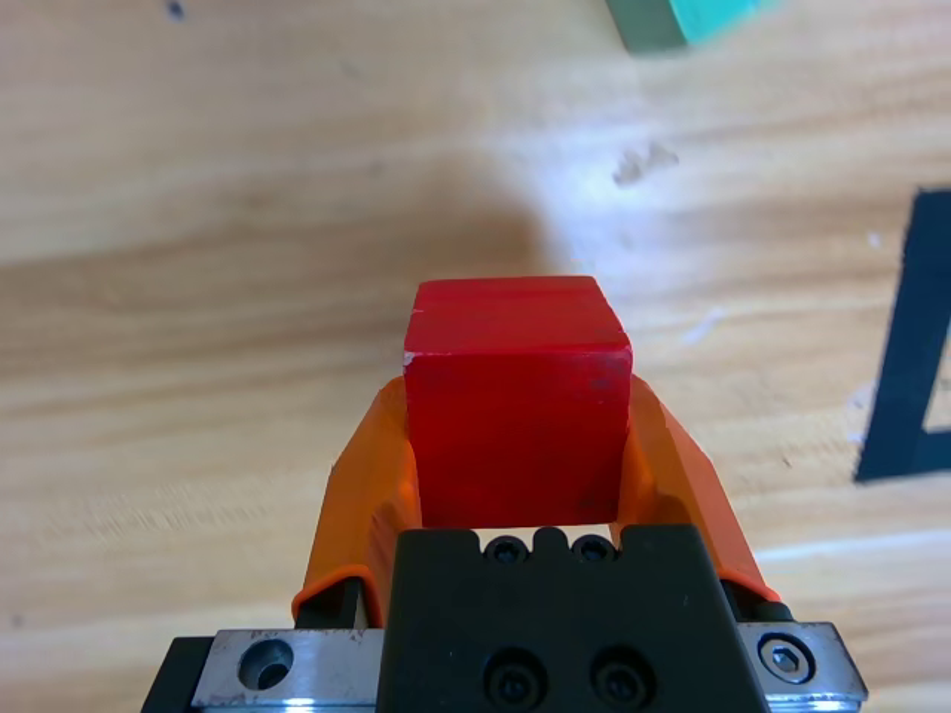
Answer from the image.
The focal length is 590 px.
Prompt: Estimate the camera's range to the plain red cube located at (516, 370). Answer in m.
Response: 0.106 m

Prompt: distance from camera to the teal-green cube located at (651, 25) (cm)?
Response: 12.0 cm

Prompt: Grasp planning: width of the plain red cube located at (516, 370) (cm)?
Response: 4.1 cm

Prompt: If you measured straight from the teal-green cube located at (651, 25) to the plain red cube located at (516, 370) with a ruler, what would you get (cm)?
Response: 7.8 cm

